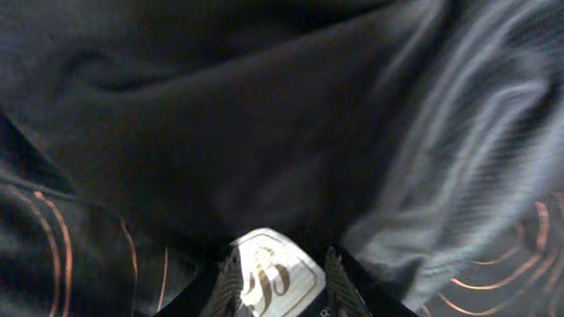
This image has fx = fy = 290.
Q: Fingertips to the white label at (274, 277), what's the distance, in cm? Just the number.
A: 0.7
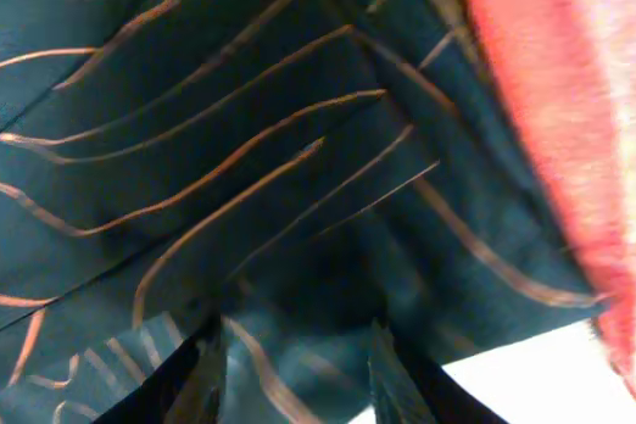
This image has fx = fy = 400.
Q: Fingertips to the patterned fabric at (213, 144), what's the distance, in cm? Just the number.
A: 5.1
